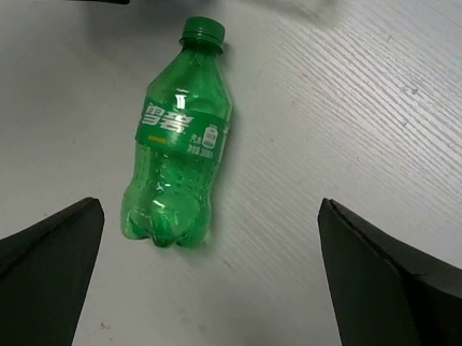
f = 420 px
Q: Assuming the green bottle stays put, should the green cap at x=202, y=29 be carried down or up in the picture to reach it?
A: Down
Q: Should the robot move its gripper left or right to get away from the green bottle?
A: Right
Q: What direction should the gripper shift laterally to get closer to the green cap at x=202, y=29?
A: Left
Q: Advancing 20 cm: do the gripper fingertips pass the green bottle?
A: Yes
